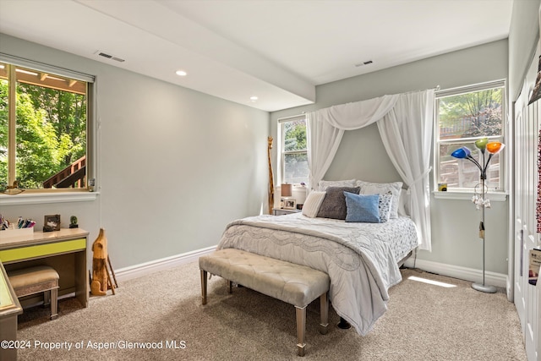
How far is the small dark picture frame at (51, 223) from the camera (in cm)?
273.8
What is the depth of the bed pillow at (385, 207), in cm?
326.8
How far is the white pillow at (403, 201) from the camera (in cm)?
365.8
